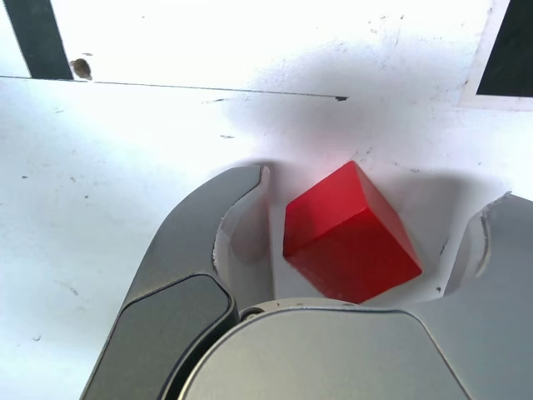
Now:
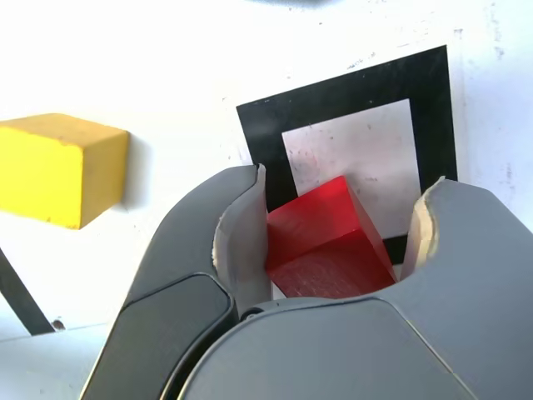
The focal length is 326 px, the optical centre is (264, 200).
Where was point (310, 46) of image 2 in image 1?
out of view
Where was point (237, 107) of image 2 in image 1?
out of view
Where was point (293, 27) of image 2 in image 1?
out of view
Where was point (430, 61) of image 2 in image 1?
out of view
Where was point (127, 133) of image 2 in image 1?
out of view
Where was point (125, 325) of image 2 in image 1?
on the gripper
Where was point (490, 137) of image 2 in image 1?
out of view
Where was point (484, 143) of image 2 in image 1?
out of view
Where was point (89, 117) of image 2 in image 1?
out of view
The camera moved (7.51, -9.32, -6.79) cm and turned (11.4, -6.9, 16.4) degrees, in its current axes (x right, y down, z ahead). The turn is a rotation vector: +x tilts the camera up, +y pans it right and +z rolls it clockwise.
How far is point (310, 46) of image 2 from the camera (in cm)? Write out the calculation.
Match in image 1: out of view, so can't triangulate
Depth ≈ 14.6 cm
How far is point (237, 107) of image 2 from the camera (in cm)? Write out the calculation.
Match in image 1: out of view, so can't triangulate
Depth ≈ 15.9 cm
